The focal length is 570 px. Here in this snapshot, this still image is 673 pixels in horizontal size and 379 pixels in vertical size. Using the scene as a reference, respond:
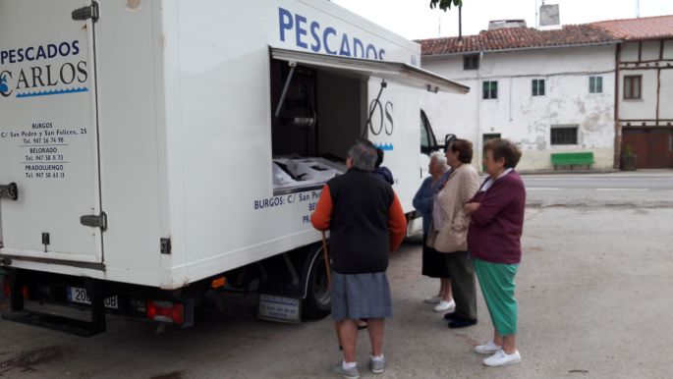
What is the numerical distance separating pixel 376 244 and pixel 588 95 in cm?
2893

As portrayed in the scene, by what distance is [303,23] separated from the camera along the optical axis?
4738 millimetres

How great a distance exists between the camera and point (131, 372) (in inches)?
164

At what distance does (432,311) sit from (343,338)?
177 centimetres

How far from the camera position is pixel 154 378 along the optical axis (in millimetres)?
4047

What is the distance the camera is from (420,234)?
938cm

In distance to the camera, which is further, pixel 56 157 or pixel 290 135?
pixel 290 135

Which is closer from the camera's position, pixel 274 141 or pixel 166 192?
pixel 166 192

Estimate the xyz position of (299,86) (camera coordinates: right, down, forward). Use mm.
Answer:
(-407, -1120, 6238)

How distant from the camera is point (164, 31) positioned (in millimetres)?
3299

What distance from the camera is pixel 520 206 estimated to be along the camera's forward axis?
4000 mm

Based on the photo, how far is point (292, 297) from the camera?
482 cm

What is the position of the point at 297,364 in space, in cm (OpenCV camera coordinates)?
(-29, 130, 424)

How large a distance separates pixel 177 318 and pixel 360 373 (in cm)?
133

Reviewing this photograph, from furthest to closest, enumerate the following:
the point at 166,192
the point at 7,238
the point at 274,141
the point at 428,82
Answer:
the point at 274,141 → the point at 428,82 → the point at 7,238 → the point at 166,192

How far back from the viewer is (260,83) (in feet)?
13.8

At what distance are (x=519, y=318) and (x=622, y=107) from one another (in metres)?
28.0

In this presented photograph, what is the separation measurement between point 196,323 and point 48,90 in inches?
97.8

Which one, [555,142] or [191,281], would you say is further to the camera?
[555,142]

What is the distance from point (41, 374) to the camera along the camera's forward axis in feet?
13.5

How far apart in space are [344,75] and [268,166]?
1.75 metres

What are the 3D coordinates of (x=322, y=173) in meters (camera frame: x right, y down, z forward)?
(-0.13, -0.15, 5.32)

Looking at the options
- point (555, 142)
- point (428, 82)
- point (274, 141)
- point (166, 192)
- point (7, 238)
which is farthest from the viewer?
point (555, 142)
